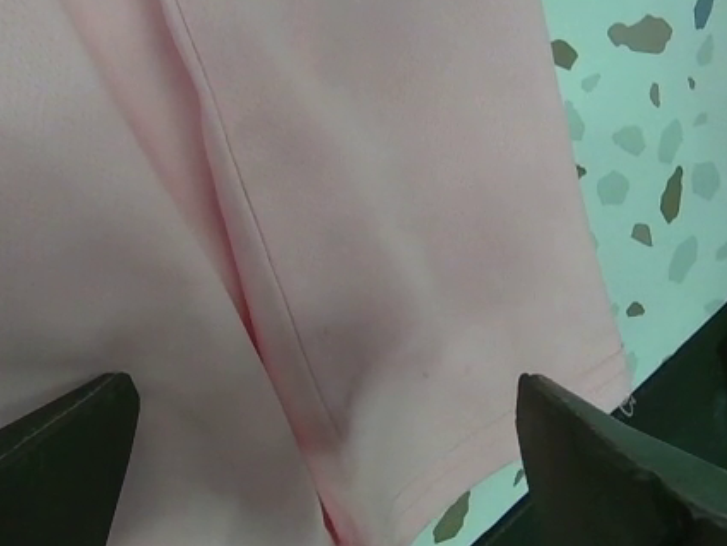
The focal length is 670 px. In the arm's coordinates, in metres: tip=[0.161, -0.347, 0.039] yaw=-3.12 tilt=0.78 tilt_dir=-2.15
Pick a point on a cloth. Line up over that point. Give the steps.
Cloth: at (206, 130)
Where the gripper would land: (295, 367)
Error right in the picture ≈ -0.019 m
Error up in the picture ≈ 0.055 m
Picture right, in the arm's axes = (cos(yaw), sin(yaw)) = (cos(-3.12), sin(-3.12)) = (-1.000, -0.022)
Picture up, in the arm's axes = (-sin(yaw), cos(yaw)) = (0.022, -1.000)
Move = error right × picture right + error up × picture up = -0.019 × (-1.000, -0.022) + 0.055 × (0.022, -1.000) = (0.020, -0.055) m
New position = tip + move = (0.161, -0.347) + (0.020, -0.055) = (0.181, -0.402) m
Distance to move = √(0.020² + (-0.055)²) = 0.059 m
Already lined up (within 0.02 m)? 0.059 ≥ 0.02, so no
